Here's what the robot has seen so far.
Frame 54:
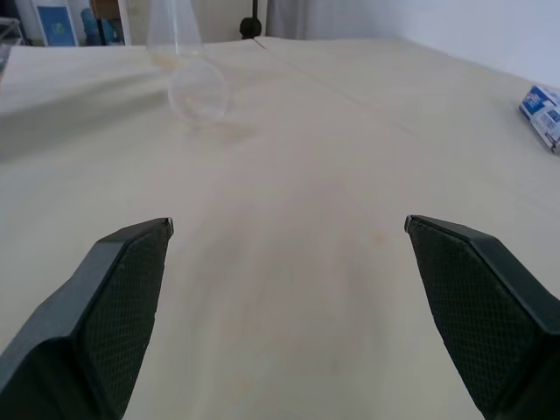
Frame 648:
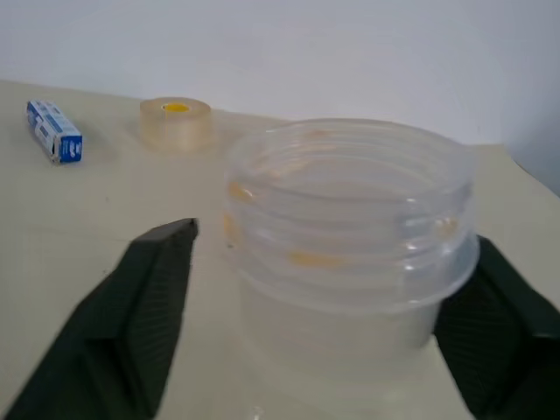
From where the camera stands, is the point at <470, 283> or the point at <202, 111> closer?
The point at <470, 283> is in front.
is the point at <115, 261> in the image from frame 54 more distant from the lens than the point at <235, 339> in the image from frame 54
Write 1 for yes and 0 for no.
0
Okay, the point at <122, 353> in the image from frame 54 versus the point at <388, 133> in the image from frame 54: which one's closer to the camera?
The point at <122, 353> in the image from frame 54 is closer.
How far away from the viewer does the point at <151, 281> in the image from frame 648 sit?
Its depth is about 0.07 meters.
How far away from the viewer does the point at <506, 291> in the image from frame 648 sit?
Approximately 0.07 meters.
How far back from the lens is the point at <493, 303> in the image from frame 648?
I'd estimate 0.07 meters.
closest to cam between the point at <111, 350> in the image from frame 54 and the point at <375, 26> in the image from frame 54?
Pretty sure it's the point at <111, 350> in the image from frame 54.
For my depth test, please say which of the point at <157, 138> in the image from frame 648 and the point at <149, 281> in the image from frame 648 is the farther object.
I think the point at <157, 138> in the image from frame 648.
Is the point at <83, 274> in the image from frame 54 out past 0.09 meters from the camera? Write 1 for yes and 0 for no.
0
